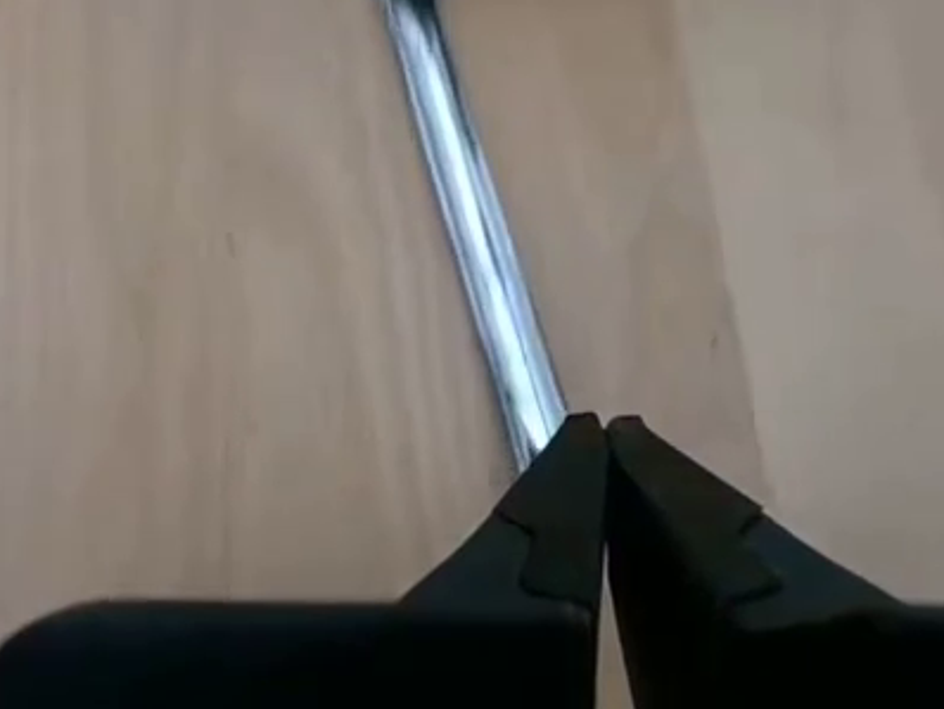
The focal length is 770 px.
How far laterally do the gripper fingers have to travel to be aligned with the slim handle at (508, 328)? Answer in inches.
left: 0.6
What forward distance along the approach axis separates the fingertips from the slim handle at (508, 328)? Answer in inches. Just the number.
1.3
